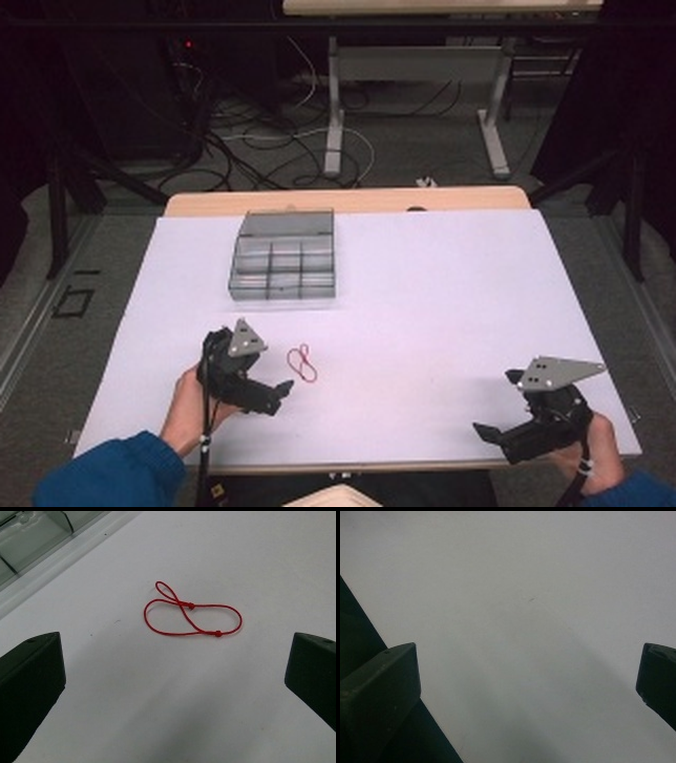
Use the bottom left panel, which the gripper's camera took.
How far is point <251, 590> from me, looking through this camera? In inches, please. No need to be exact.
7 inches
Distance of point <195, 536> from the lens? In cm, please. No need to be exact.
20 centimeters
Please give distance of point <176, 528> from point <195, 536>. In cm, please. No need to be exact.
2 centimeters
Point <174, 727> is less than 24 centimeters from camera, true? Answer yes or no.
yes
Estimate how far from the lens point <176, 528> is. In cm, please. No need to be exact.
20 centimeters
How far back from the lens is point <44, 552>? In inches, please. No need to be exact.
7 inches
